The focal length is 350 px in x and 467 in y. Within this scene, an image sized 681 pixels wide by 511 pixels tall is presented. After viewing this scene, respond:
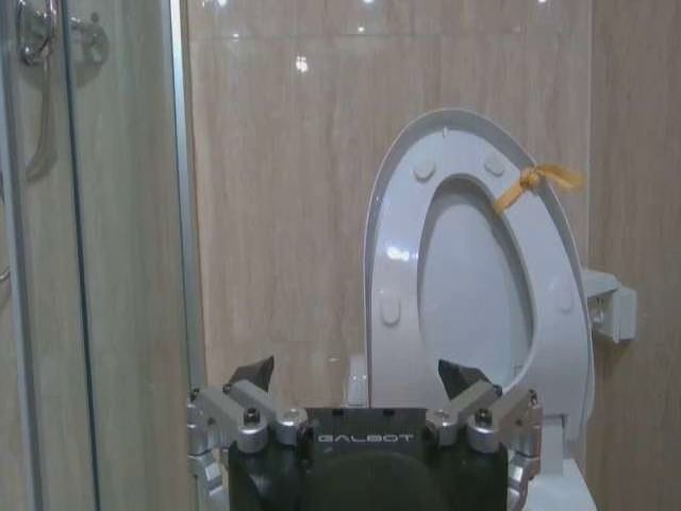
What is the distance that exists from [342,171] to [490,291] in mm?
435

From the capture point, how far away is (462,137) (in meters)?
0.651

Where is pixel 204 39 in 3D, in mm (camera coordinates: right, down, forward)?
(-356, -425, 888)

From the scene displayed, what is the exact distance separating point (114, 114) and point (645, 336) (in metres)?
1.297

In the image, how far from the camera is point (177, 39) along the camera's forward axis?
32.91 inches

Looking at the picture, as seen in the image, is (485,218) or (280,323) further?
(280,323)

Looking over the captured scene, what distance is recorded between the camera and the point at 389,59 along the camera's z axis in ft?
2.930

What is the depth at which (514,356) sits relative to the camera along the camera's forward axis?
2.055ft

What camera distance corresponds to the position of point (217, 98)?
888mm

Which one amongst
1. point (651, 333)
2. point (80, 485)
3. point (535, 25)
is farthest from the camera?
point (535, 25)

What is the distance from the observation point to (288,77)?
888 millimetres

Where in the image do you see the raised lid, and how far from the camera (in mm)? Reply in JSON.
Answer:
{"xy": [468, 278], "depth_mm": 643}

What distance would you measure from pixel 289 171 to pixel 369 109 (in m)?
0.239

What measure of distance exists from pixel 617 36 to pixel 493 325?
26.26 inches

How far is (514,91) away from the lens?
91.2 centimetres

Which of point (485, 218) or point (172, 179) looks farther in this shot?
point (172, 179)

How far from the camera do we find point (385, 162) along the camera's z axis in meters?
0.625

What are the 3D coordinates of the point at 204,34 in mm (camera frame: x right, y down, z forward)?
(-356, -435, 888)
